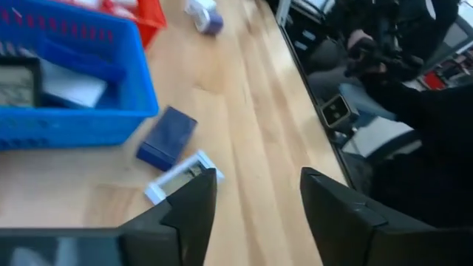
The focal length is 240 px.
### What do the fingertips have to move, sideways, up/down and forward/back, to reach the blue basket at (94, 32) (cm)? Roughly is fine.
14 to the left; 7 up; 14 forward

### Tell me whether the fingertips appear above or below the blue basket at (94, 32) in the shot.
below

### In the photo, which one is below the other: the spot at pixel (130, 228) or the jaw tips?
the spot at pixel (130, 228)

